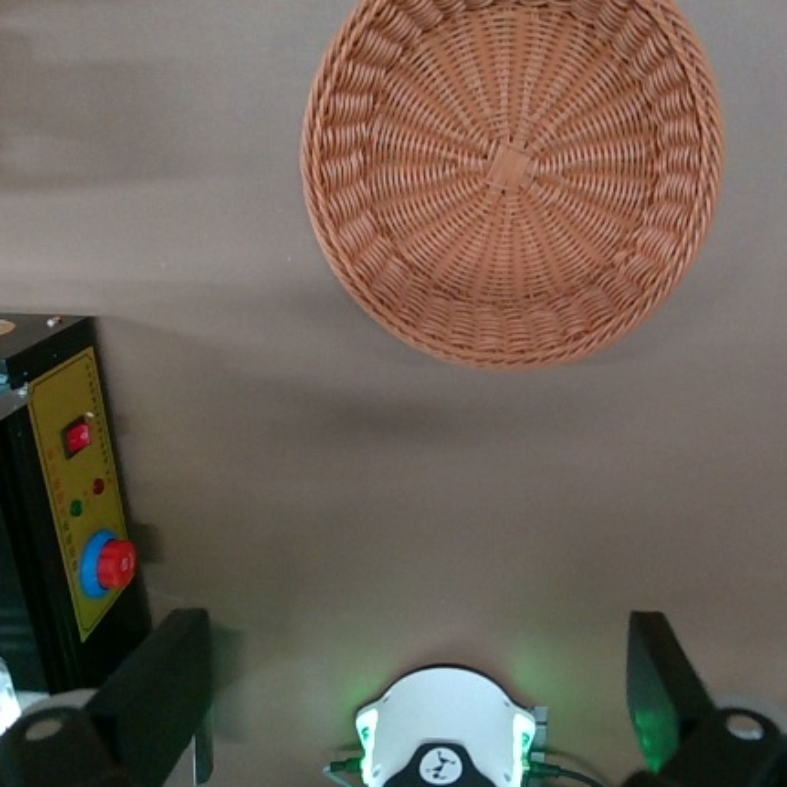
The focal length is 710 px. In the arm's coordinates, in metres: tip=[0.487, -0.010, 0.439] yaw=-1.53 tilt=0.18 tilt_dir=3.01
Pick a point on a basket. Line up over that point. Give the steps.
Basket: pixel (512, 134)
Where the gripper would land: (474, 277)
Offset right in the picture ≈ 0.029 m
Offset up in the picture ≈ 0.107 m
Picture right, in the arm's axes = (cos(yaw), sin(yaw)) = (cos(-1.53), sin(-1.53)) = (0.041, -0.999)
Picture up, in the arm's axes = (-sin(yaw), cos(yaw)) = (0.999, 0.041)
Move = offset right × picture right + offset up × picture up = 0.029 × (0.041, -0.999) + 0.107 × (0.999, 0.041) = (0.108, -0.025) m
New position = tip + move = (0.487, -0.010) + (0.108, -0.025) = (0.595, -0.035) m
Distance to move = √(0.108² + (-0.025)²) = 0.111 m
Lined up before the move (within 0.02 m)? 0.111 ≥ 0.02, so no
